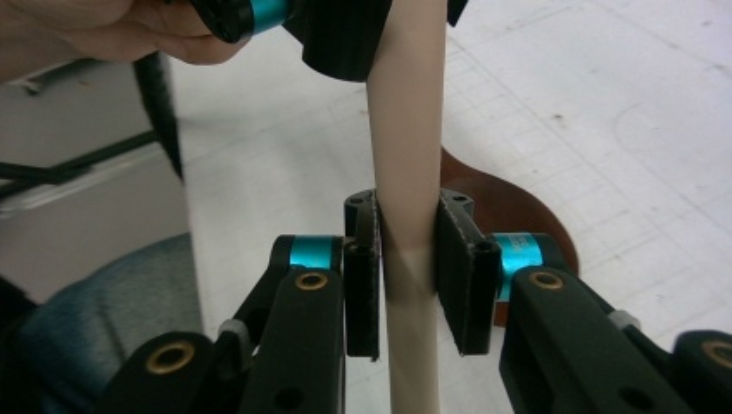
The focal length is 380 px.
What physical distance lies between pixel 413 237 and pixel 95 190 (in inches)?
59.78

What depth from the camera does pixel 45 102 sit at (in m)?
1.670

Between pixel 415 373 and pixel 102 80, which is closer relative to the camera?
pixel 415 373

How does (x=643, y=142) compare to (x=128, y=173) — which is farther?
(x=128, y=173)

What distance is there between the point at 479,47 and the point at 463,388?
0.266 metres

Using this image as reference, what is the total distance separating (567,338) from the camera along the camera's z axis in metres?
0.053

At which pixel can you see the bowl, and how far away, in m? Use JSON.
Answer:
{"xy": [508, 214], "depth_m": 0.206}

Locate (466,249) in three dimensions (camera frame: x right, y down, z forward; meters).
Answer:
(0.020, 0.008, 0.073)

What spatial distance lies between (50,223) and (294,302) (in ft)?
5.095

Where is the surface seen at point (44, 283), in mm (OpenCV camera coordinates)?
(-939, 227, 1084)

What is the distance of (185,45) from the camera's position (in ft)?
0.494

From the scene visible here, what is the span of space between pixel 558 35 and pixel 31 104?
2.179 m

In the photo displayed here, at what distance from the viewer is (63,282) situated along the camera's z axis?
42.33 inches

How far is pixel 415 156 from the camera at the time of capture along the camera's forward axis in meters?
0.085

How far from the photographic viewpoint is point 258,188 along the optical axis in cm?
26.4

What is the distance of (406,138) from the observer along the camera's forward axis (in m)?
0.084

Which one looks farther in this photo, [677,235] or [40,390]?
[40,390]

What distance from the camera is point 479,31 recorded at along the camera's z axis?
1.078 feet

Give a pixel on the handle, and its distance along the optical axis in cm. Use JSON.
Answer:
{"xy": [406, 156], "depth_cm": 8.5}
